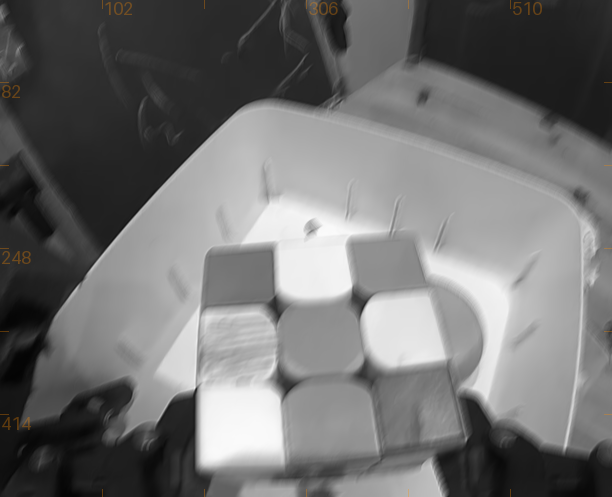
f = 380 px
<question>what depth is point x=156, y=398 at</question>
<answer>0.222 m.</answer>
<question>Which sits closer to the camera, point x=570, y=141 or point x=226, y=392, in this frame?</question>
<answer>Point x=226, y=392.</answer>
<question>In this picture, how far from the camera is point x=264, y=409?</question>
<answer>0.079 m.</answer>
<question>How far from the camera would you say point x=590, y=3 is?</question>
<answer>0.773 m.</answer>
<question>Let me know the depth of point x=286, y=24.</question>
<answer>0.531 m.</answer>
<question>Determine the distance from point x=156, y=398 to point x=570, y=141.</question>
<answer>0.528 m.</answer>
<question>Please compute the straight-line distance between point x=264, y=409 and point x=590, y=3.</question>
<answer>1.429 m.</answer>
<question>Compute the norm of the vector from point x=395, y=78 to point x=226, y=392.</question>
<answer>0.486 m.</answer>
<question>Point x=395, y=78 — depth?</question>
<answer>0.467 m.</answer>
